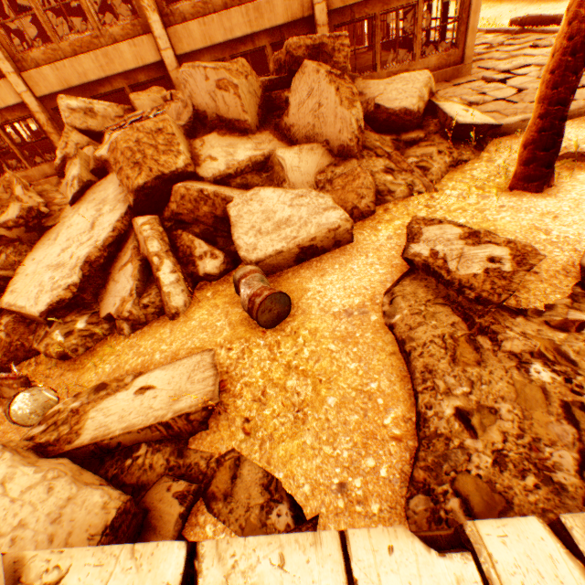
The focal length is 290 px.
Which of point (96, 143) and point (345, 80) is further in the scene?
point (96, 143)

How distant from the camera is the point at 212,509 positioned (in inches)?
107

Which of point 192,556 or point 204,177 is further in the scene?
point 204,177

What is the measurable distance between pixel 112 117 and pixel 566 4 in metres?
30.8

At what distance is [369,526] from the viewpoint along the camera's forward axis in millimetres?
2381

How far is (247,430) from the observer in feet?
10.1

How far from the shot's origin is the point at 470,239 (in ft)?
11.8

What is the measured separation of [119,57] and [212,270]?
9.50 meters

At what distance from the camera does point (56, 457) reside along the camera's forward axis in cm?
296

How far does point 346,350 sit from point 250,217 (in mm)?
2791

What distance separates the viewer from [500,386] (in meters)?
2.57

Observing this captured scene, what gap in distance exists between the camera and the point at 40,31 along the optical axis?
46.8 feet

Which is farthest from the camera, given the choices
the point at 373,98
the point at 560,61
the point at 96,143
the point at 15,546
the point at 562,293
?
the point at 96,143

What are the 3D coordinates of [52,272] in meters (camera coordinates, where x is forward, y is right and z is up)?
(5.84, -4.79, 0.39)

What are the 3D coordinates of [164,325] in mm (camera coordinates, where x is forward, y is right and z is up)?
(4680, -2040, -534)

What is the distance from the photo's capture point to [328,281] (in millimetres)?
4273

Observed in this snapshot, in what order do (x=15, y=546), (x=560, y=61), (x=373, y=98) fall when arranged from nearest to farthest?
(x=15, y=546), (x=560, y=61), (x=373, y=98)

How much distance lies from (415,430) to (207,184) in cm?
559

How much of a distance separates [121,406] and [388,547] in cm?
322

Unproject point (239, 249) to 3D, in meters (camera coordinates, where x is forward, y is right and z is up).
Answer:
(4.56, -0.82, 0.66)

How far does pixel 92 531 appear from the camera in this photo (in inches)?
85.6

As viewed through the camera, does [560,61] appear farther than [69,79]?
No

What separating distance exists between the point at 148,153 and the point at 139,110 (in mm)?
4672
